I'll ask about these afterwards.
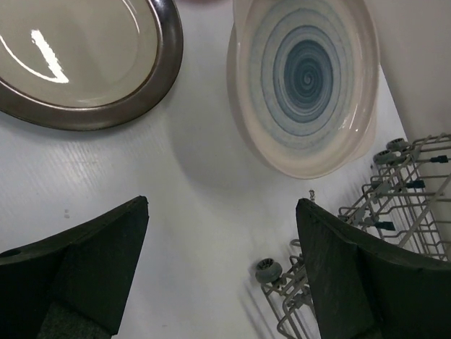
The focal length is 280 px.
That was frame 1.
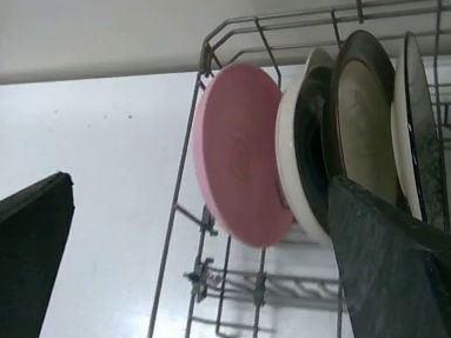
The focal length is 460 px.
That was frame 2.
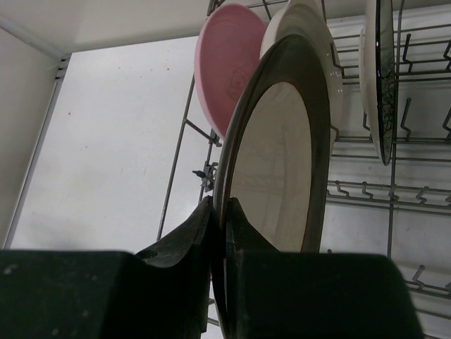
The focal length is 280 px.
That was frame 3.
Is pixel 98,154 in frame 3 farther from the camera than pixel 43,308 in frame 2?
yes
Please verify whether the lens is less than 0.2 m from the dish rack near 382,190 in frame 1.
no
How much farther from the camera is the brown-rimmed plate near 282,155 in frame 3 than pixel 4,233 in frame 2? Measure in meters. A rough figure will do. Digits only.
0.12
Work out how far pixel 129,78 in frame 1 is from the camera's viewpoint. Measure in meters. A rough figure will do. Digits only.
0.31
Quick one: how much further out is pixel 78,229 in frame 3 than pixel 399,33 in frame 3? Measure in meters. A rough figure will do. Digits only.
0.18
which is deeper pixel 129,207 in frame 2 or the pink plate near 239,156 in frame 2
pixel 129,207 in frame 2
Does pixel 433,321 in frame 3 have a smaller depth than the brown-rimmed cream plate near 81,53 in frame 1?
no
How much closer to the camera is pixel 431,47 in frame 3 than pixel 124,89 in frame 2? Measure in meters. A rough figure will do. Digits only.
0.35
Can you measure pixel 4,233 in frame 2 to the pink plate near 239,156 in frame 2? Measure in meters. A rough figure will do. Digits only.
0.41
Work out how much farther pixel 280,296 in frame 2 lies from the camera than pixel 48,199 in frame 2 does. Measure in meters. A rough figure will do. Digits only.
0.42
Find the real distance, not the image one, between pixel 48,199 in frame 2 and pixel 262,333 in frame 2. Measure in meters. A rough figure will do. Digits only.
0.46
